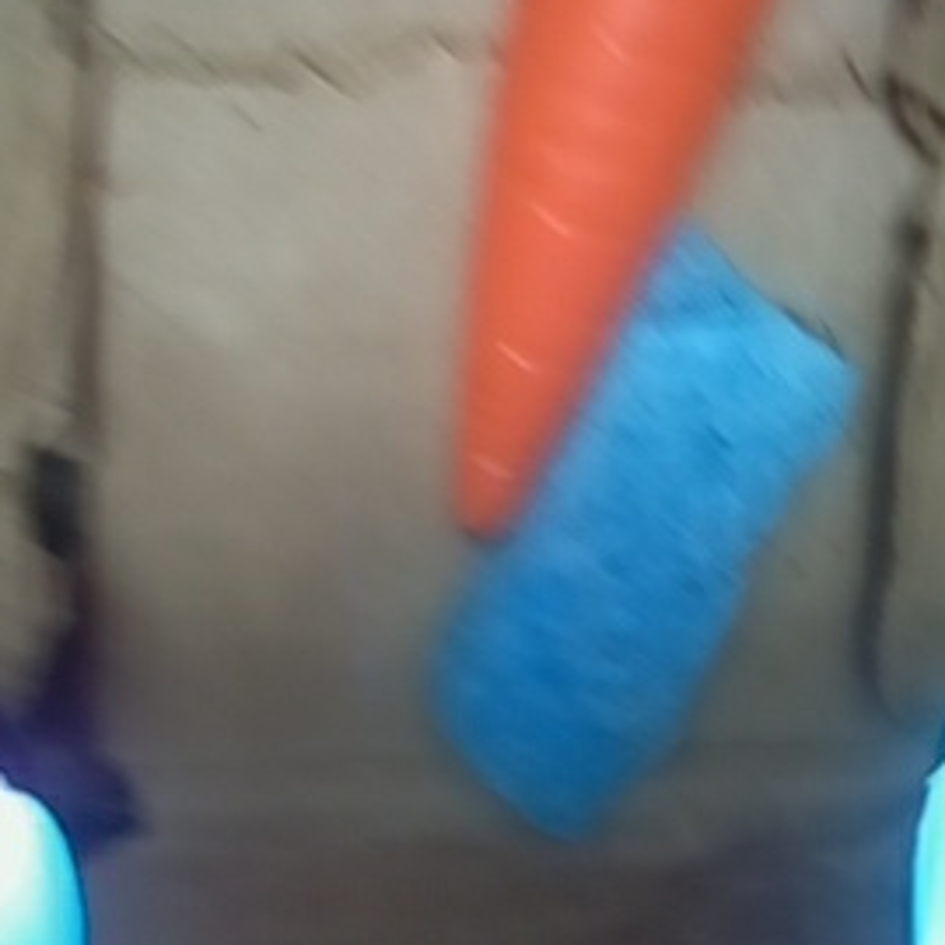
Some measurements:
How broad is the blue sponge at [589, 624] (inches)? -> about 1 inch
